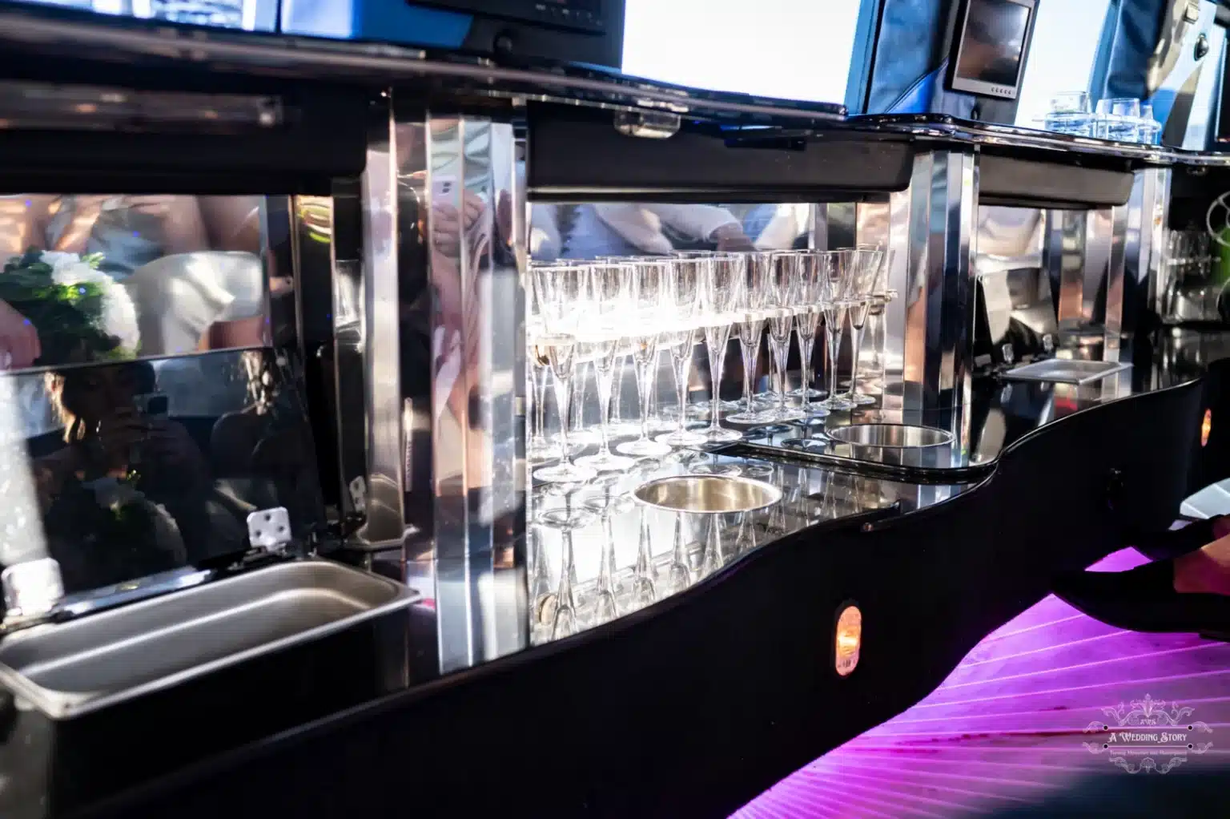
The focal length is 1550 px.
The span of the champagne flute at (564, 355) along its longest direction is 0.7 feet.
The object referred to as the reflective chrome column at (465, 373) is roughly 1.5 feet long.
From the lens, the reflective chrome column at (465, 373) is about 4.3 feet away.
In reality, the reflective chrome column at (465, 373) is 0.3 feet wide.
